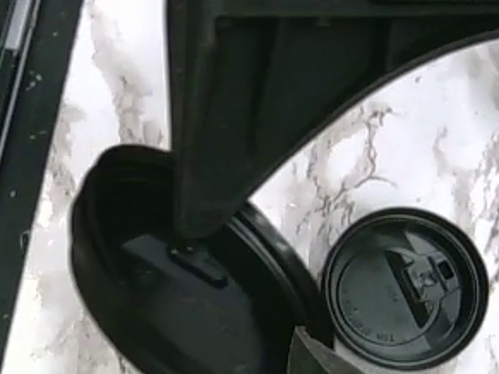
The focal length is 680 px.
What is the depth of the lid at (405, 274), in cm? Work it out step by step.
Real size ≈ 9.3 cm
Endpoints: (405, 208), (405, 369)
Size in the image = 369 - 208 = 161 px
Distance from the camera = focal length · real size / size in the image = 680 · 9.3 / 161 = 39.3 cm
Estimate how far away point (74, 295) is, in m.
0.414
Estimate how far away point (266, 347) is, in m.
0.209
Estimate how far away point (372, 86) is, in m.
0.210
